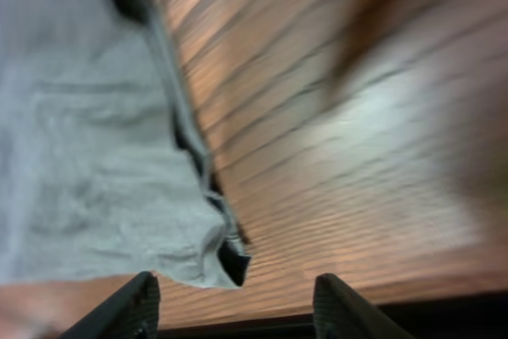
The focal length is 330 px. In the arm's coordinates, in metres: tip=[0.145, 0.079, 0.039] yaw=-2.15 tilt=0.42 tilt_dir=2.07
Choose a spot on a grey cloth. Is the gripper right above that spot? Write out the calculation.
Grey cloth: pixel (59, 189)
Going straight down, the gripper lands at: (263, 162)
Gap right in the image ≈ -0.111 m
Gap up in the image ≈ -0.044 m
Image right, in the arm's axes = (cos(yaw), sin(yaw)) = (cos(-2.15), sin(-2.15)) = (-0.547, -0.837)
Image up, in the arm's axes = (-sin(yaw), cos(yaw)) = (0.837, -0.547)
Move = gap right × image right + gap up × image up = -0.111 × (-0.547, -0.837) + (-0.044) × (0.837, -0.547) = (0.024, 0.117) m
Goal = tip + move = (0.145, 0.079) + (0.024, 0.117) = (0.169, 0.196) m
Length of the move = √(0.024² + 0.117²) = 0.119 m
Lined up (within 0.02 m)? 0.119 ≥ 0.02, so no
